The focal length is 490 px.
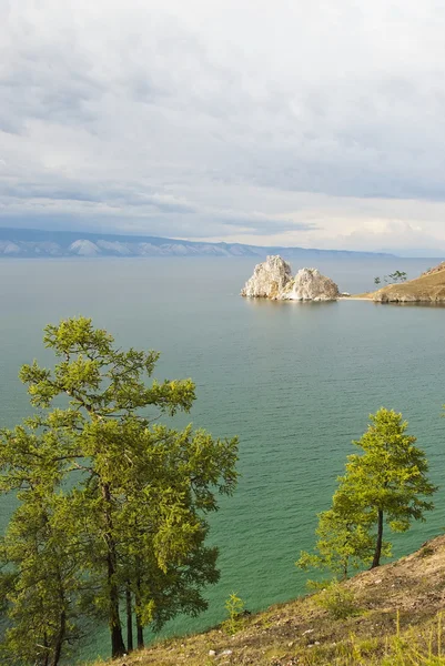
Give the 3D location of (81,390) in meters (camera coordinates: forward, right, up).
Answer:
(20.53, -5.89, -2.39)

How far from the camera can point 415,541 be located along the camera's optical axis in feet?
118

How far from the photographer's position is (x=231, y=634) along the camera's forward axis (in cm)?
1983

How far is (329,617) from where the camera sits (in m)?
18.7

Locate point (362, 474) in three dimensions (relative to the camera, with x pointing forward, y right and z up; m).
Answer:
(28.12, 8.00, -8.10)

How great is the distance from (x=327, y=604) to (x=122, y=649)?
9.49 m

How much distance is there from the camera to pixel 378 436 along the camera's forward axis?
94.9 feet

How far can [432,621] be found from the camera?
51.9 ft

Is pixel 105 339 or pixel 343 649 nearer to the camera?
pixel 343 649

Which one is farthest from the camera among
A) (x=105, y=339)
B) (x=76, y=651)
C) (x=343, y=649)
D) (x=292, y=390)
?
(x=292, y=390)

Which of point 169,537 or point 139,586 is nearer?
point 169,537

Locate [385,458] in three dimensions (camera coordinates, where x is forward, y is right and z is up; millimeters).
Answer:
(27797, 9225, -7123)

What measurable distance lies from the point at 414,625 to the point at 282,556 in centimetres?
2010

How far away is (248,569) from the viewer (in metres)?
33.6

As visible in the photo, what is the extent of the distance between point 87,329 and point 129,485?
658cm

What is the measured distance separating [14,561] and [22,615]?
2375 mm

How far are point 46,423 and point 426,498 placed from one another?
33.6m

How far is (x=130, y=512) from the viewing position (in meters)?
19.6

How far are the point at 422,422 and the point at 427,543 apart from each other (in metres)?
30.6

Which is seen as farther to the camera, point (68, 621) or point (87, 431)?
point (68, 621)

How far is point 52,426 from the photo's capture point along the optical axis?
20172mm

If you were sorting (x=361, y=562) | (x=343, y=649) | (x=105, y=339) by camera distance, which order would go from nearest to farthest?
(x=343, y=649), (x=105, y=339), (x=361, y=562)

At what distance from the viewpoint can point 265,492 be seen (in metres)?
43.1
